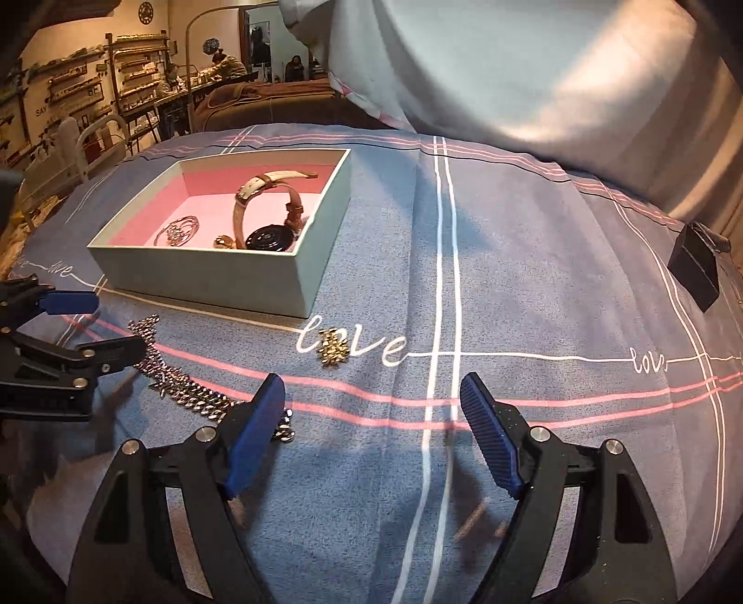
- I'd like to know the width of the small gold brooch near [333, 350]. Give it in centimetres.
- 1.7 centimetres
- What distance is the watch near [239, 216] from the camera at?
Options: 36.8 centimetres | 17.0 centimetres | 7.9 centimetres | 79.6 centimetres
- 17.0 centimetres
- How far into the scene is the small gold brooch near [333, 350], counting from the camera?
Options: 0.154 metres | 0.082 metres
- 0.154 metres
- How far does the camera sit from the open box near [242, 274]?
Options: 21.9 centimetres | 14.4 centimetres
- 14.4 centimetres
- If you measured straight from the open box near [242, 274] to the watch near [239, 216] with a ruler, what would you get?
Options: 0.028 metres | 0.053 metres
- 0.053 metres
